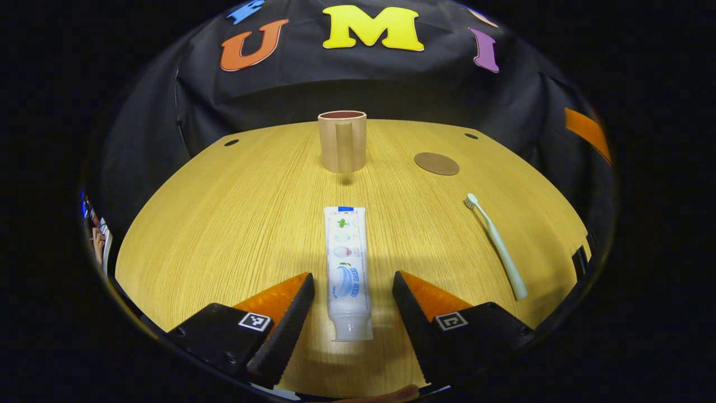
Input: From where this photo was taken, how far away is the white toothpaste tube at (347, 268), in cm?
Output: 13.7 cm
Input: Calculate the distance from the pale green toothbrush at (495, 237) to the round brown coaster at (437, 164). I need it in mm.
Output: 187 mm
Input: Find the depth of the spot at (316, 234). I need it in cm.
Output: 18.2 cm
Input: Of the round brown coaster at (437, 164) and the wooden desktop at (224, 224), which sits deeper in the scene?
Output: The round brown coaster
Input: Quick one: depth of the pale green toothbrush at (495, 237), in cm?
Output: 15.9 cm
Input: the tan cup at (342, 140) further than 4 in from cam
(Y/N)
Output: Y
